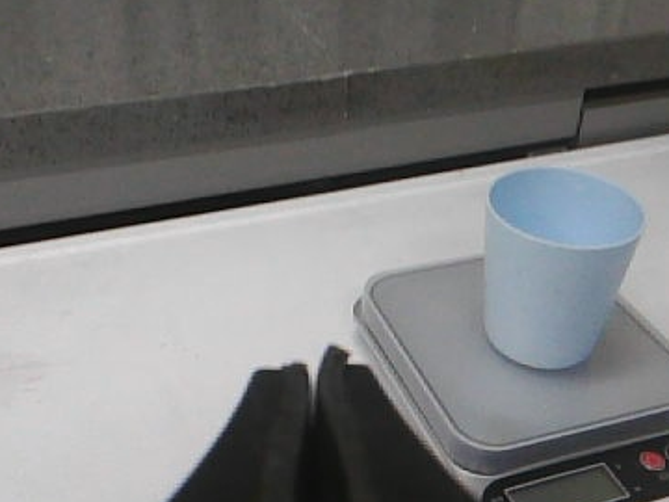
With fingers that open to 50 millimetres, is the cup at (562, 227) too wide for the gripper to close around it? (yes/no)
yes
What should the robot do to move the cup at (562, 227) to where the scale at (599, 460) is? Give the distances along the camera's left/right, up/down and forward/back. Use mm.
right 6 millimetres, down 110 millimetres, back 42 millimetres
